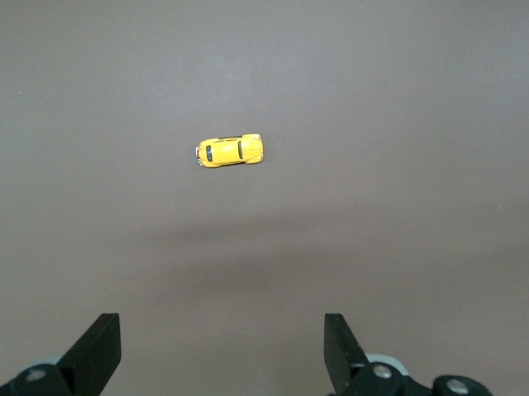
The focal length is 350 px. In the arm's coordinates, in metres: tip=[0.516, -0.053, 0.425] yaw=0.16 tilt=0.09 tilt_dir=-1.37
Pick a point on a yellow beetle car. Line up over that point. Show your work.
Yellow beetle car: pixel (243, 148)
Where the gripper would land: (238, 180)
Error right in the image ≈ 0.010 m
Error up in the image ≈ 0.056 m
Image right, in the arm's axes = (cos(yaw), sin(yaw)) = (cos(0.16), sin(0.16)) = (0.987, 0.159)
Image up, in the arm's axes = (-sin(yaw), cos(yaw)) = (-0.159, 0.987)
Move = error right · image right + error up · image up = 0.010 · (0.987, 0.159) + 0.056 · (-0.159, 0.987) = (0.001, 0.057) m
New position = tip + move = (0.516, -0.053) + (0.001, 0.057) = (0.517, 0.004) m
Distance to move = √(0.001² + 0.057²) = 0.057 m
Already lined up (within 0.02 m)? 0.057 ≥ 0.02, so no
